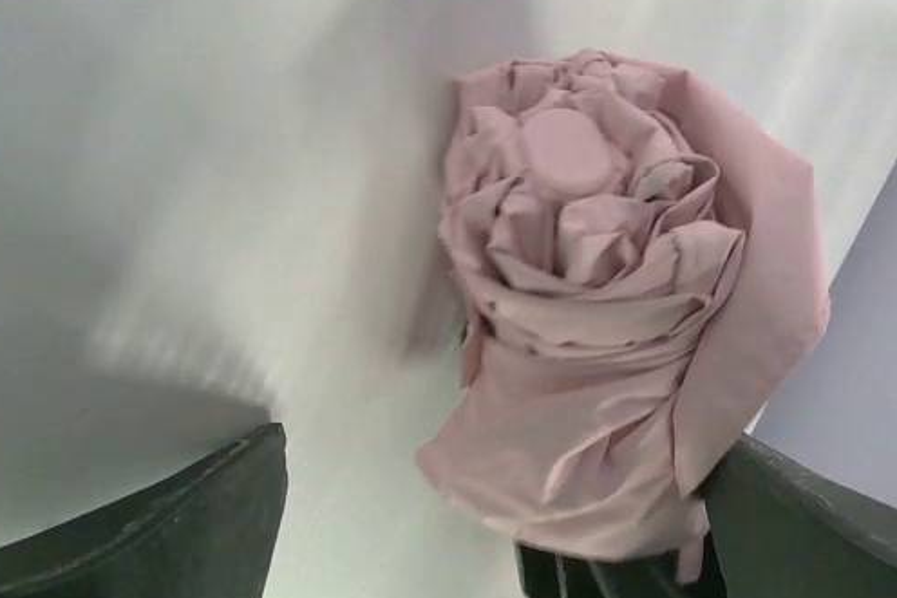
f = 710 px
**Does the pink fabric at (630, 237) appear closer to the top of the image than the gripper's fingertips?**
Yes.

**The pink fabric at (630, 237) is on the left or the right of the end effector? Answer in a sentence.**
Pretty sure it's right.

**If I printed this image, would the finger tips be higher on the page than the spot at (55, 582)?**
Yes.

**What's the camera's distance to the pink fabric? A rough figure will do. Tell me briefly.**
Maybe 5 inches.

